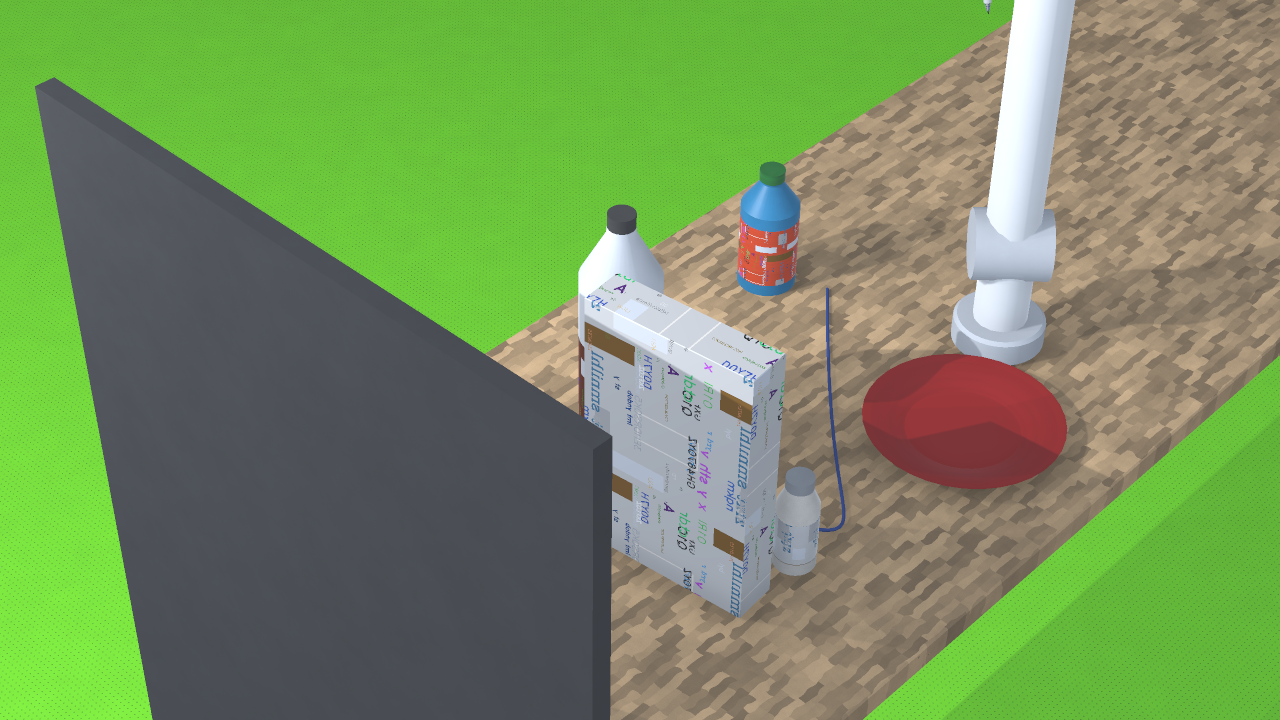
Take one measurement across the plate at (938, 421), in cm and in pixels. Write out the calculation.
True size ≈ 22.2 cm
Edges: (863, 421), (1065, 421)
Apparent size = 1065 - 863 = 202 px
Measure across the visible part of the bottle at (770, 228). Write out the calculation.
True size ≈ 6.8 cm
Edges: (739, 227), (798, 230)
Apparent size = √((798 - 739)² + (230 - 227)²) = 59 px
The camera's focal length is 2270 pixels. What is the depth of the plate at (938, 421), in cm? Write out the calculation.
Depth = focal length · true size / apparent size = 2270 · 22.2 / 202 = 249.5 cm
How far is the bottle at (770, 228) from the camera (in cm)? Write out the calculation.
Depth = focal length · true size / apparent size = 2270 · 6.8 / 59 = 261.6 cm
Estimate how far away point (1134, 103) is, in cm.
300.2
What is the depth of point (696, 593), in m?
2.297
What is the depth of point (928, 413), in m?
2.511
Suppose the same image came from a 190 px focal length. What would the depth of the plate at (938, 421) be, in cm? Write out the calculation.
Depth = focal length · true size / apparent size = 190 · 22.2 / 202 = 20.9 cm
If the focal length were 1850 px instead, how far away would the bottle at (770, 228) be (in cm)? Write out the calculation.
Depth = focal length · true size / apparent size = 1850 · 6.8 / 59 = 213.2 cm
